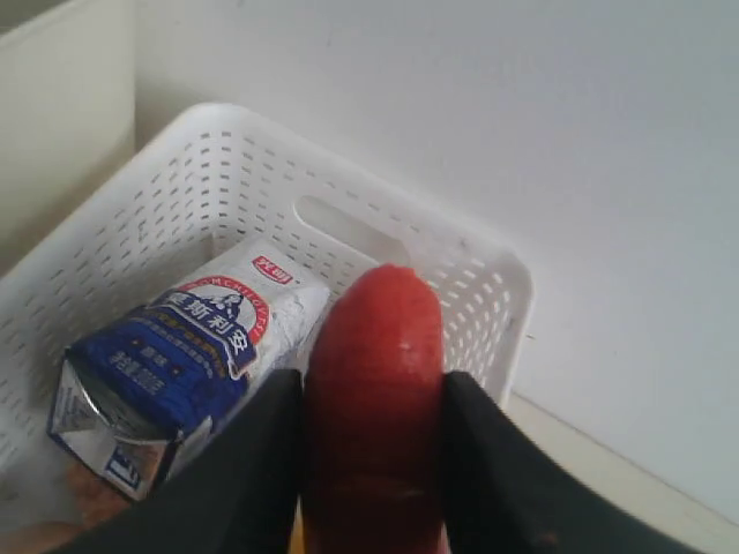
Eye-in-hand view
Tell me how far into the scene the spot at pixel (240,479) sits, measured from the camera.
Roughly 7.2 centimeters.
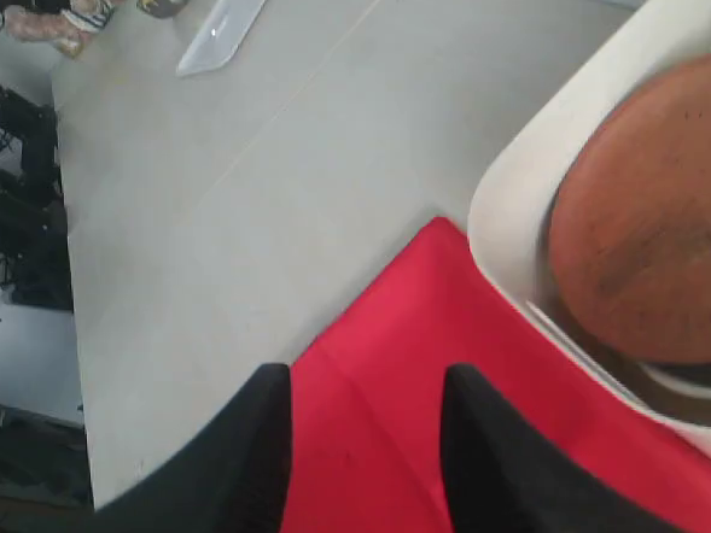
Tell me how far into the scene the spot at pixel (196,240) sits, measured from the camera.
Roughly 74.6 centimeters.
